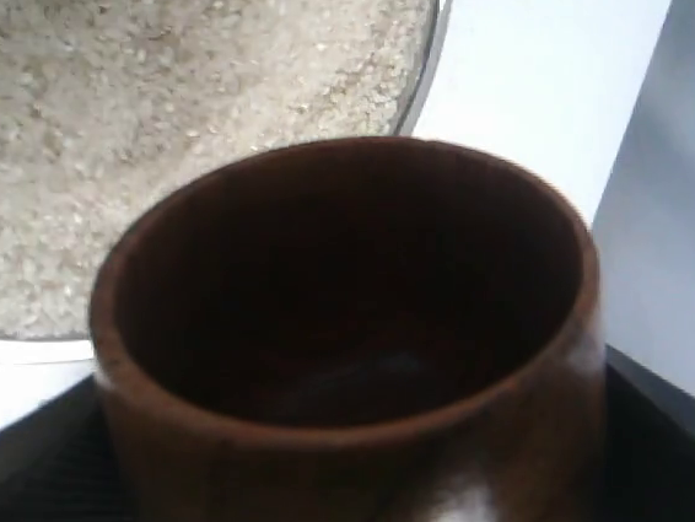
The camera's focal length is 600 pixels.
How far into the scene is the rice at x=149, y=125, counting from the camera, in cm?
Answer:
Estimated at 17.2 centimeters.
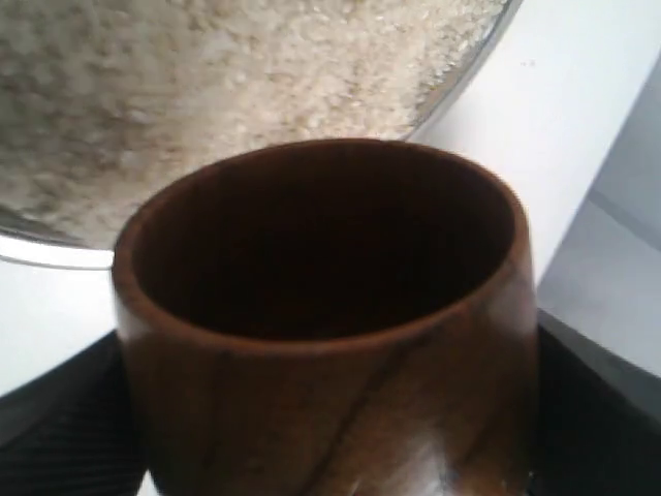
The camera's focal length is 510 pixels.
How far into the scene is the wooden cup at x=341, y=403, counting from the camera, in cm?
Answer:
Estimated at 6.3 centimeters.
